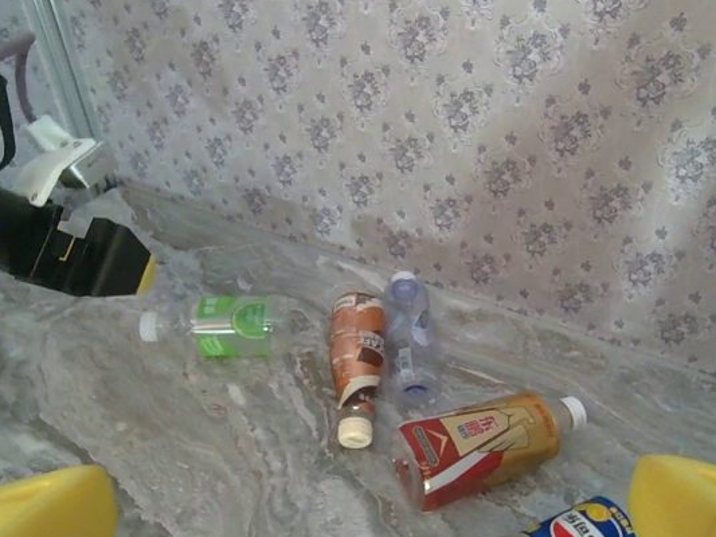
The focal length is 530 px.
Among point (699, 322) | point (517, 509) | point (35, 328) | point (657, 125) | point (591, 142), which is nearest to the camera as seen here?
point (517, 509)

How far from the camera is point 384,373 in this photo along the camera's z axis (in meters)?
0.53

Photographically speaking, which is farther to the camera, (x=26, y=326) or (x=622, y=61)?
(x=26, y=326)

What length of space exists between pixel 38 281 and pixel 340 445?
0.962 feet

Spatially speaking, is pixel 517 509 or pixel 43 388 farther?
pixel 43 388

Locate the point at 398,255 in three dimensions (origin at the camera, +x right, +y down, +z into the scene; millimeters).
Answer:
(55, -17, 719)

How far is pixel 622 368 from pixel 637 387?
27mm

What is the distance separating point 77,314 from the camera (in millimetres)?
634

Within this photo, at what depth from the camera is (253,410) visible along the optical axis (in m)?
0.53

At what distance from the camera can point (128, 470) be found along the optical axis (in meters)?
0.47

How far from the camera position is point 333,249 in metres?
0.77

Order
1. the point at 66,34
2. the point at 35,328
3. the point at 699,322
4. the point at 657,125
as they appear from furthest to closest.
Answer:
the point at 66,34
the point at 35,328
the point at 699,322
the point at 657,125

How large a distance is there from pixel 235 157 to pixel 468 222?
346 millimetres

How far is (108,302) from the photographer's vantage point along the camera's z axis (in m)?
0.65

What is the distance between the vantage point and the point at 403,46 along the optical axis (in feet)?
1.84

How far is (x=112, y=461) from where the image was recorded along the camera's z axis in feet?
1.57

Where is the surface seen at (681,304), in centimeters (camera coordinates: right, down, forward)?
(35.9, 4.0, 57.0)

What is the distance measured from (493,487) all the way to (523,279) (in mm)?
272

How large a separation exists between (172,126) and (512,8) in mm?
508

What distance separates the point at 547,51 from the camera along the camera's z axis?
1.639 ft

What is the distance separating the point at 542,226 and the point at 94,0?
658mm

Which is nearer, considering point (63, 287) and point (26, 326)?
point (63, 287)

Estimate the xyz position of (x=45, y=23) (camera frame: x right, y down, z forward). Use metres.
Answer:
(-0.438, -0.343, 0.747)
